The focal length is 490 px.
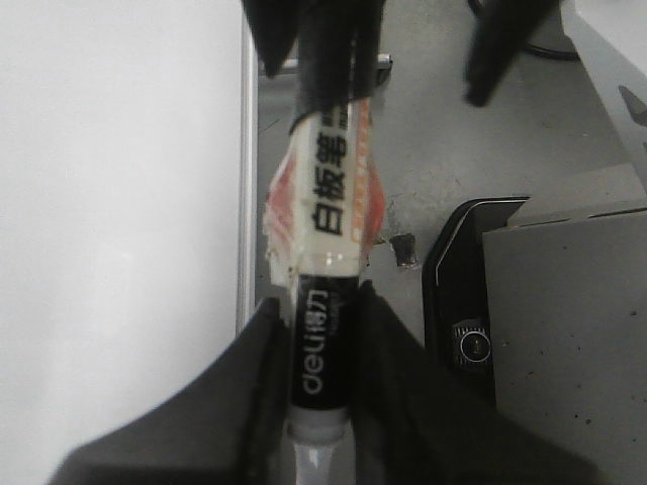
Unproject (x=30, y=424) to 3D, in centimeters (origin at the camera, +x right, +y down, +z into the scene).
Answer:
(-15.1, 10.5, 25.7)

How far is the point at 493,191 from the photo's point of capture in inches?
42.72

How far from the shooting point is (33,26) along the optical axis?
0.925 ft

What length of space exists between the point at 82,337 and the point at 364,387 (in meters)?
0.236

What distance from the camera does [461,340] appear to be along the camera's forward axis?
84.8cm

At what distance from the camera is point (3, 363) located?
0.822ft

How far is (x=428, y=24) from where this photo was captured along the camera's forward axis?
1.185m

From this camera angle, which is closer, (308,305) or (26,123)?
(308,305)

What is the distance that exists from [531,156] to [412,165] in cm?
25.6

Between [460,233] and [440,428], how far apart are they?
2.953ft

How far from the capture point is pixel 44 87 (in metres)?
0.283

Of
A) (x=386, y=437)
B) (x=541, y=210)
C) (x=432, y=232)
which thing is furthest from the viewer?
(x=432, y=232)

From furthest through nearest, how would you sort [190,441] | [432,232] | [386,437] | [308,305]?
1. [432,232]
2. [308,305]
3. [386,437]
4. [190,441]

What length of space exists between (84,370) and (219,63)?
24.4cm

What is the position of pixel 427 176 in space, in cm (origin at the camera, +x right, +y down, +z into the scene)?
(23.0, -9.8, 110.8)

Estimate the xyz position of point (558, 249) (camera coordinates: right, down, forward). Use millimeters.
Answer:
(298, 37, 636)

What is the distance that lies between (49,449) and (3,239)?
112 mm

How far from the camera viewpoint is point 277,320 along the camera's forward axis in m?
0.110

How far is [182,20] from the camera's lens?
371 millimetres

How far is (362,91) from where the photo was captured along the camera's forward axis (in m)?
0.107

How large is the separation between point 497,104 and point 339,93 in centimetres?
112.0

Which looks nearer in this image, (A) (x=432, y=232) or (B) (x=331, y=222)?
(B) (x=331, y=222)
